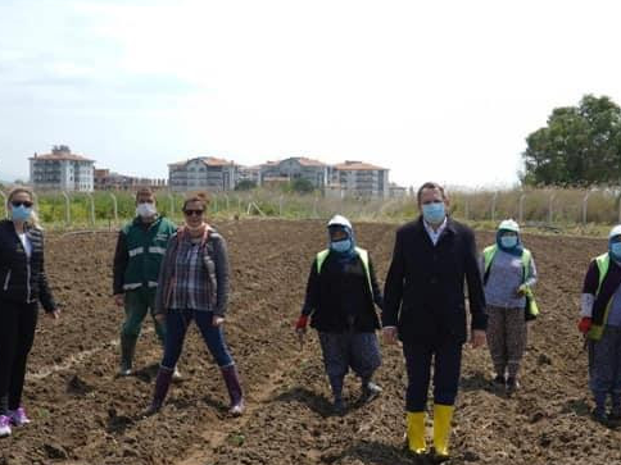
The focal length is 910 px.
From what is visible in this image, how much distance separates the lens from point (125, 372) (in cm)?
967

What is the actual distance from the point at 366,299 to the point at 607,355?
220 cm

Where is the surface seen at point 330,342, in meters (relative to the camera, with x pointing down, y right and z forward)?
(1.01, 0.19, 8.37)

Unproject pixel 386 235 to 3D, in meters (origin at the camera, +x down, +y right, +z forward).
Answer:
(0.09, 2.73, 32.42)

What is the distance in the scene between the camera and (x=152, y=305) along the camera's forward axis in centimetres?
927

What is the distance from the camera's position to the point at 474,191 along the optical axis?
146 ft

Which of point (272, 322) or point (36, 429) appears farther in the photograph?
point (272, 322)

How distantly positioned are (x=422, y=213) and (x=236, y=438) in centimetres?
245

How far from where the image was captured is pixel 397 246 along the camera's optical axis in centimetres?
658

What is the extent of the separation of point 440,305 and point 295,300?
928 cm

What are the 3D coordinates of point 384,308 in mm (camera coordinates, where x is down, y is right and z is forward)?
(548, 535, 6576)

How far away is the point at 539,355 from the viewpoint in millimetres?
10532

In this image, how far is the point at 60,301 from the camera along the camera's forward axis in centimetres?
1431

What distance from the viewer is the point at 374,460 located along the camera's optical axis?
6570 millimetres

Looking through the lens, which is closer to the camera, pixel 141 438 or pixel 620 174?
pixel 141 438

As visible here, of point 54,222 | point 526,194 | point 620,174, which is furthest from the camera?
point 620,174

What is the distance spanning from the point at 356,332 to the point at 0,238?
3.05m

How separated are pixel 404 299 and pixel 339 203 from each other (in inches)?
1895

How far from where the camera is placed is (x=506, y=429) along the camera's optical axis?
7540mm

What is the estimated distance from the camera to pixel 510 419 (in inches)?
309

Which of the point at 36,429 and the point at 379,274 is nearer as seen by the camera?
the point at 36,429

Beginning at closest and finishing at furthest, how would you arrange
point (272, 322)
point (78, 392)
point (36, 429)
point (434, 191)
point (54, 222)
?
point (434, 191), point (36, 429), point (78, 392), point (272, 322), point (54, 222)

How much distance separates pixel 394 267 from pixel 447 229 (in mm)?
465
